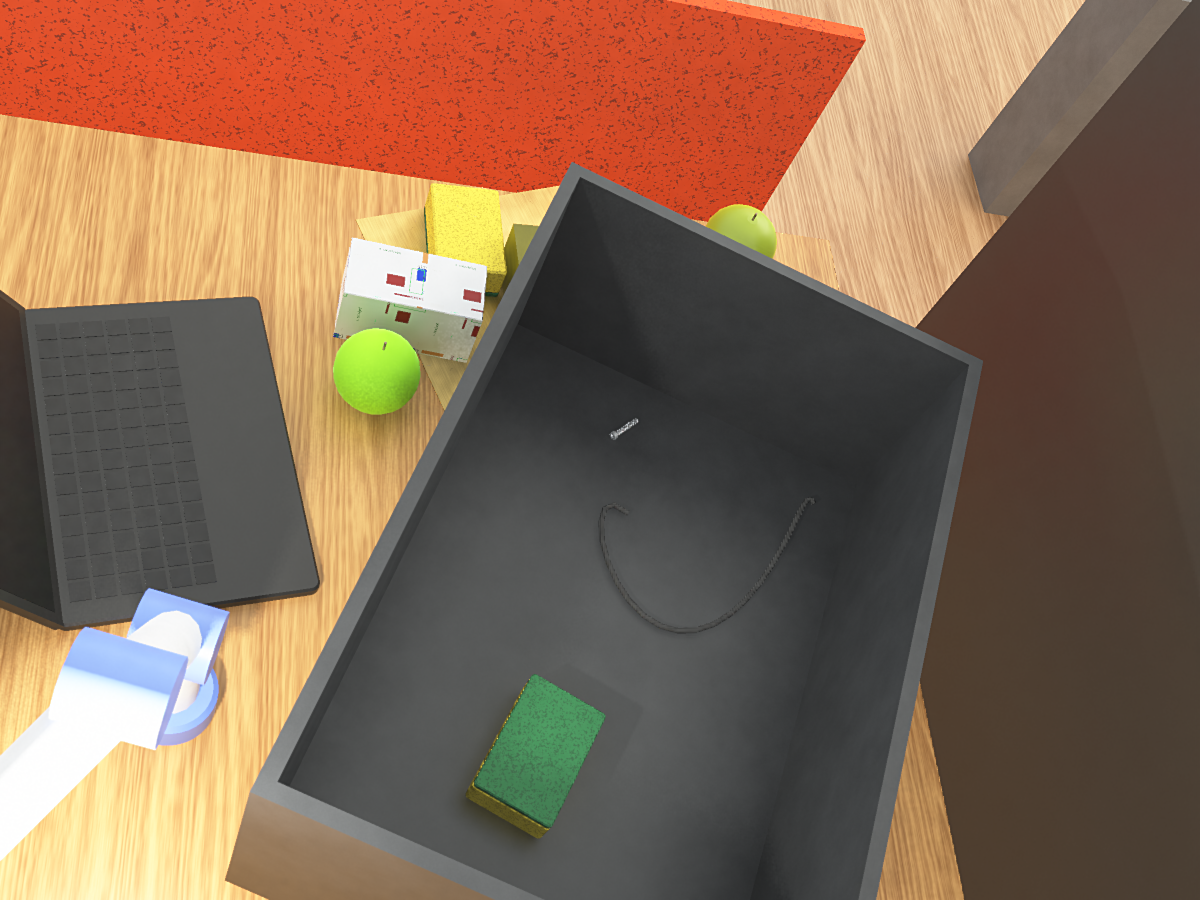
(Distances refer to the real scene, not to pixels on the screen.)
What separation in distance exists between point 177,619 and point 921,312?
183.8 cm

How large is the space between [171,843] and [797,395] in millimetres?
672

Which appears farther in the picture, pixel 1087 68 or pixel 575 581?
pixel 1087 68

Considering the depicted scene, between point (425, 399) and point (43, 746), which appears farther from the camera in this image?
point (425, 399)

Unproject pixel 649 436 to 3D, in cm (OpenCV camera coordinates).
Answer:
(4.8, -1.3, 129.4)

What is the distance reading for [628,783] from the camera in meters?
1.105

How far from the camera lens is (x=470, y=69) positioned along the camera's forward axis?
1.493 m

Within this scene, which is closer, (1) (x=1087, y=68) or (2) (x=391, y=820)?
(2) (x=391, y=820)

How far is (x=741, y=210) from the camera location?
139.5 centimetres

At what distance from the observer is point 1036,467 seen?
143.0 centimetres

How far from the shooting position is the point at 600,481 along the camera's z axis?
49.20 inches

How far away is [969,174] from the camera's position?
2.698 meters

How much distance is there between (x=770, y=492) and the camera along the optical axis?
130.3 cm

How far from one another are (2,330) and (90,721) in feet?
1.687

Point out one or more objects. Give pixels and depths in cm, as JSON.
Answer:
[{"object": "box", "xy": [412, 298], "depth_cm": 120.8}]

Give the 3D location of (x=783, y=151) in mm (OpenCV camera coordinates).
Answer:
(226, -368, 1645)

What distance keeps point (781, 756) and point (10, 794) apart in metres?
0.660

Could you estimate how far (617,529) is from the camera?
4.030 feet
